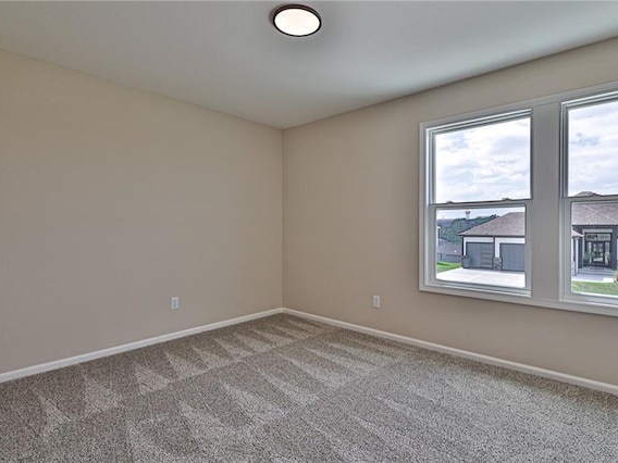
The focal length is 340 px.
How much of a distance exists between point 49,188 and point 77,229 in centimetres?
39

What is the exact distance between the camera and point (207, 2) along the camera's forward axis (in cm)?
205

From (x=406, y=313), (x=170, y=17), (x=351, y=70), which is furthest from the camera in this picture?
(x=406, y=313)

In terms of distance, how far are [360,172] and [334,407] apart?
8.02 feet

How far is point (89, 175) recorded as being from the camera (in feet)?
10.0

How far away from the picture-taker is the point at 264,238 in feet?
14.7

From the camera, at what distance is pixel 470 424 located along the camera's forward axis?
2.00 meters

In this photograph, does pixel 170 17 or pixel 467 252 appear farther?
pixel 467 252

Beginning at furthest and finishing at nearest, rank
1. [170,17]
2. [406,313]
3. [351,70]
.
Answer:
1. [406,313]
2. [351,70]
3. [170,17]

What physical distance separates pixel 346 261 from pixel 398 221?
82 cm

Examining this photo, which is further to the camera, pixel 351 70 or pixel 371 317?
pixel 371 317

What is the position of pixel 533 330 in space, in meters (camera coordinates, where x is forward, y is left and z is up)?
(2.63, -1.82, -0.81)

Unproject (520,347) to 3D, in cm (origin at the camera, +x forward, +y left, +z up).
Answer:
(270, -175, -96)

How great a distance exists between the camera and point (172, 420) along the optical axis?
6.88 ft

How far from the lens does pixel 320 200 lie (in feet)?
13.8

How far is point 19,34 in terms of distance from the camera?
96.3 inches

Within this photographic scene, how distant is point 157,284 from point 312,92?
2490 mm

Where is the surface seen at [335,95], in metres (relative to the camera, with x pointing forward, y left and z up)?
(3.40, -0.28, 1.38)

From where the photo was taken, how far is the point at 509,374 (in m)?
2.64

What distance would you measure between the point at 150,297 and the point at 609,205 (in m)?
4.04

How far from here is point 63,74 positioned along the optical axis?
9.57 ft

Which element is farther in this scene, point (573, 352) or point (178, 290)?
point (178, 290)

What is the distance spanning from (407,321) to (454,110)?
6.90ft
